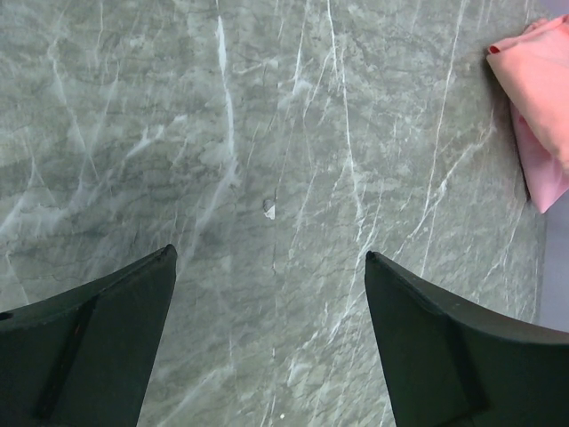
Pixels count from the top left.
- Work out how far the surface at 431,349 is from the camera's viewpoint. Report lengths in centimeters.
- Around 8.2 cm.
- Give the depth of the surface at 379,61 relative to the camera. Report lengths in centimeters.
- 30.3 cm.
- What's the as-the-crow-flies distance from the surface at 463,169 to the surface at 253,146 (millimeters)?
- Around 293 mm.
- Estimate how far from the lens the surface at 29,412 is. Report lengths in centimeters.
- 6.9 cm.
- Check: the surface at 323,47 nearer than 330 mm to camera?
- yes
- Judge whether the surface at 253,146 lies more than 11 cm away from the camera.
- yes
